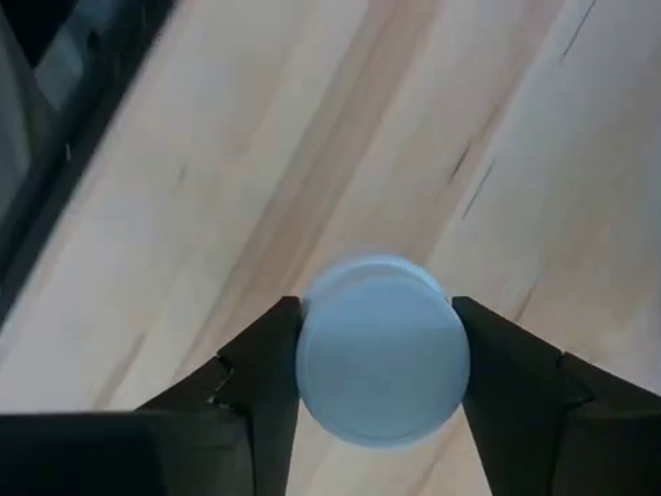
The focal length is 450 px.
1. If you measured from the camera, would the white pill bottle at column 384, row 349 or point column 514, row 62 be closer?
white pill bottle at column 384, row 349
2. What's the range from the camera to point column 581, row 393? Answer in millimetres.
61
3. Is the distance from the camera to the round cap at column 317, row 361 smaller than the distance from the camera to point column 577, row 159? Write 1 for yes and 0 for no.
1
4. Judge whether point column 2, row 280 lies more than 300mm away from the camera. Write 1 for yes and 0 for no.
0
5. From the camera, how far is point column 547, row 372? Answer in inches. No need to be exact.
3
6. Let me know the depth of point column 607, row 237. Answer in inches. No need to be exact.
7
